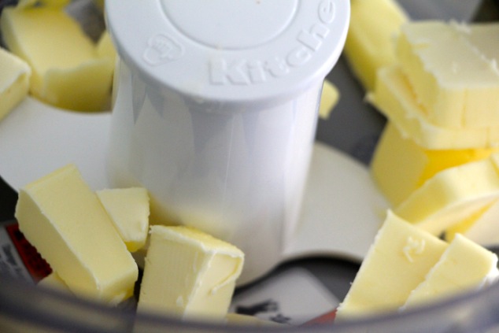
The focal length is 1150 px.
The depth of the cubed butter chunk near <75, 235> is 235 millimetres.
